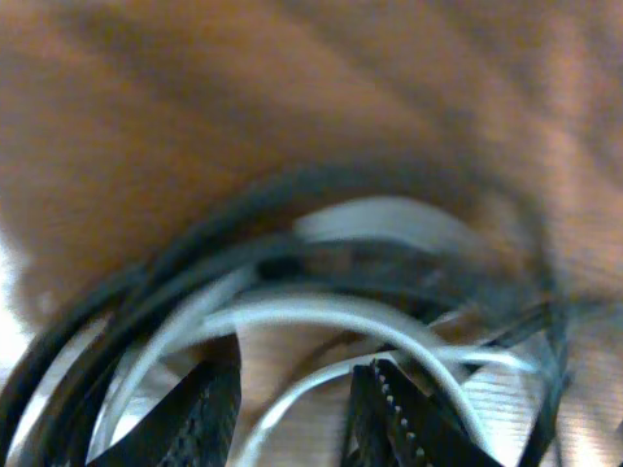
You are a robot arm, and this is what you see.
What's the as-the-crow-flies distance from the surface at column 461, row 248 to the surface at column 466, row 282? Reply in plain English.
About 0.4 inches, straight-line.
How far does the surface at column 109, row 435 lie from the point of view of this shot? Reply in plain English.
It's roughly 3.4 inches from the lens.
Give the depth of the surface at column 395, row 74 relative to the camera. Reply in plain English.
Maybe 2.9 inches.
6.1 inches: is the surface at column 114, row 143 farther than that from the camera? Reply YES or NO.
NO.
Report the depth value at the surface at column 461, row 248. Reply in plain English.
3.9 inches or so.
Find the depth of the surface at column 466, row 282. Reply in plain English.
Roughly 4.1 inches from the viewpoint.
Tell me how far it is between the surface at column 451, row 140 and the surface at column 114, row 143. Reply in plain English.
~2.4 inches
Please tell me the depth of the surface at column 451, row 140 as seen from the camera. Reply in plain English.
It's roughly 3.3 inches from the lens.
